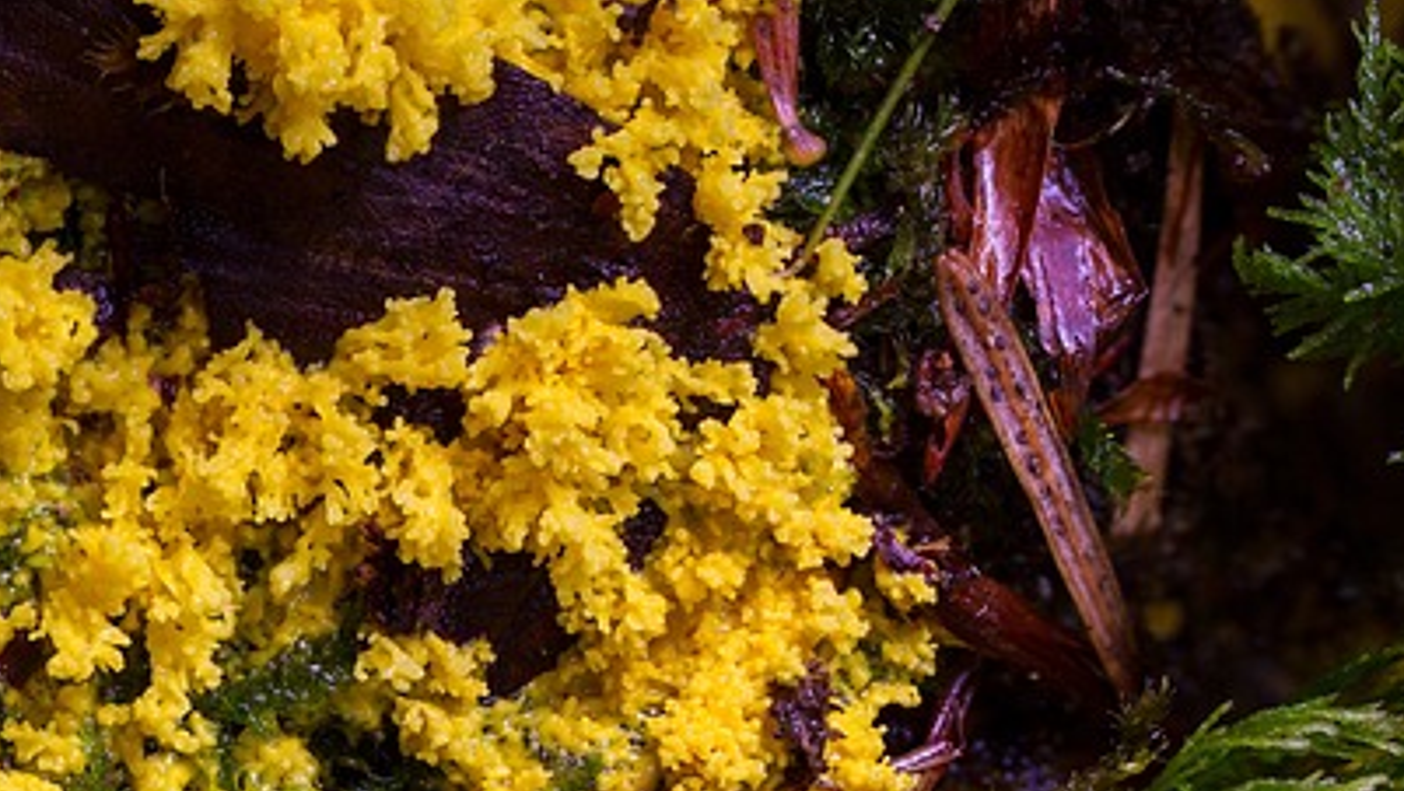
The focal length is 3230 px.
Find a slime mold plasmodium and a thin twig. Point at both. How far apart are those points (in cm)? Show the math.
Slime mold plasmodium: pixel (243, 488), depth ≈ 10.6 cm
Thin twig: pixel (1038, 460), depth ≈ 11.9 cm
Difference across the image ≈ 2.9 cm
Depth difference = 11.9 - 10.6 = 1.3 cm
Straight-line distance = √(difference across the image² + depth difference²) = √(2.9² + 1.3²) = 3.2 cm
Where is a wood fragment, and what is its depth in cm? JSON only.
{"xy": [274, 201], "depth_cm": 10.8}
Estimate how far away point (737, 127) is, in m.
0.110
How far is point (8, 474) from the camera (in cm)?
10.8
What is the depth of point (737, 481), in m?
0.110
